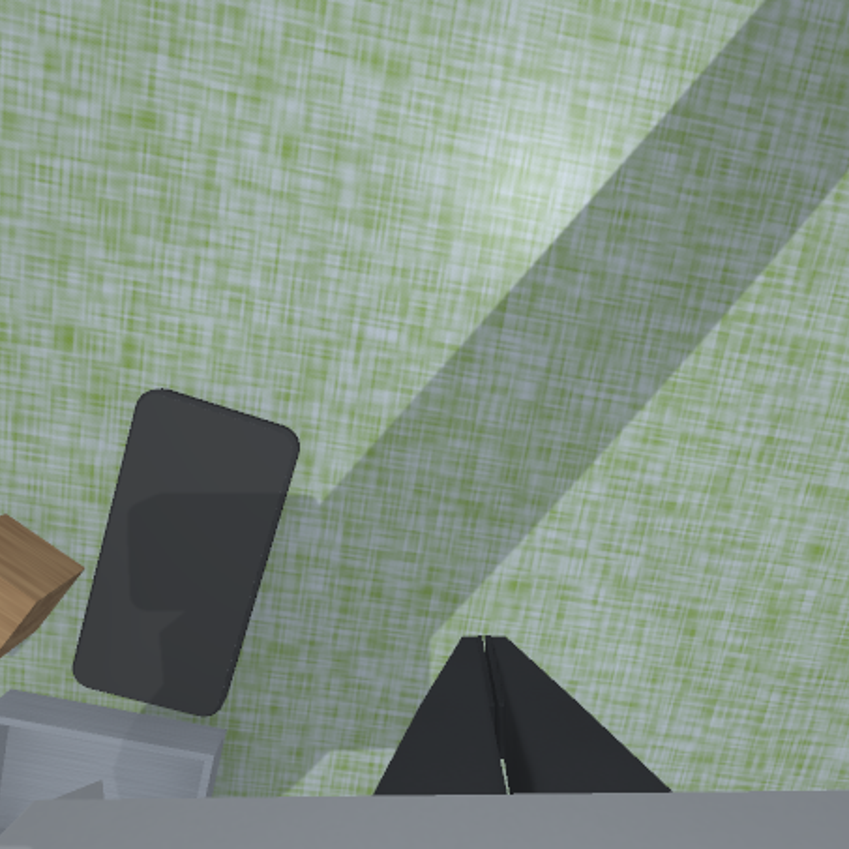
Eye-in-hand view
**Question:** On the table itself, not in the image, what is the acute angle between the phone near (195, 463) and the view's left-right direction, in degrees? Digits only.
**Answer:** 72

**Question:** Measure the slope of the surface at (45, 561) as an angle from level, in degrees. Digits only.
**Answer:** 90

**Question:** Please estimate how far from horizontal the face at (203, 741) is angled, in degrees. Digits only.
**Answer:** 90

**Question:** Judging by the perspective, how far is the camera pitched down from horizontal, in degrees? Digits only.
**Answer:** 82

